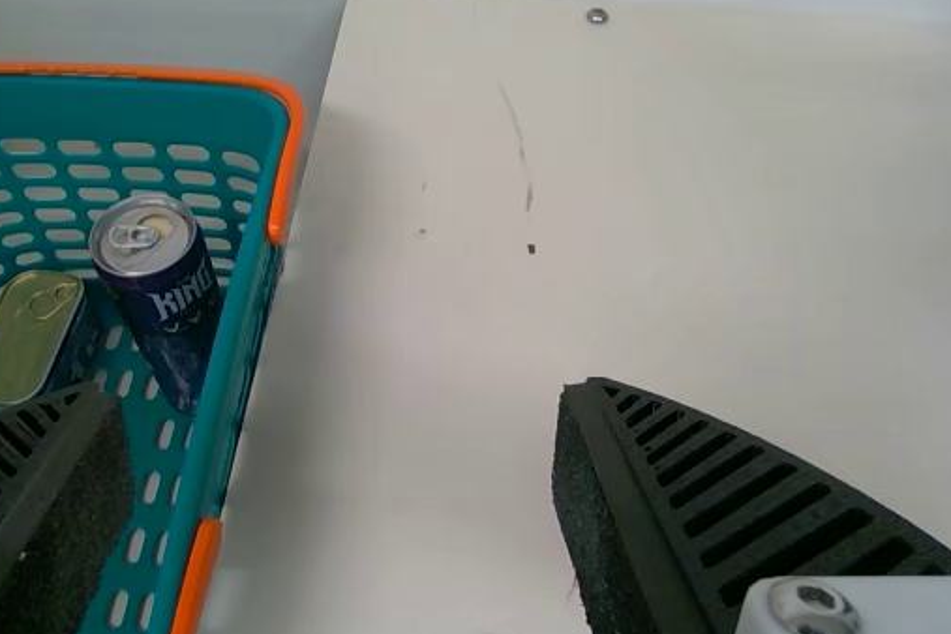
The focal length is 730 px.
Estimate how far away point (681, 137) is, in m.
0.429
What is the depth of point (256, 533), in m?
0.305
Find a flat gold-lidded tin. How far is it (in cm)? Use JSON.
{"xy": [27, 338], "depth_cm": 46.9}
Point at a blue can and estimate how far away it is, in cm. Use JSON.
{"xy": [158, 301], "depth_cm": 37.4}
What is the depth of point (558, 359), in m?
0.350
